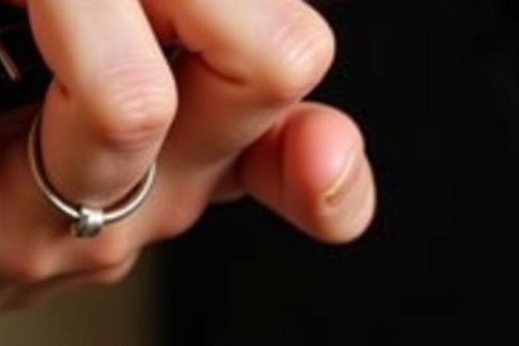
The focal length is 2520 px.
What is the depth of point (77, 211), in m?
0.420
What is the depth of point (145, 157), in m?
0.409
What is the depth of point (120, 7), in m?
0.401
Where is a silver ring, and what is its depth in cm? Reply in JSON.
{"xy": [81, 213], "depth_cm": 42.0}
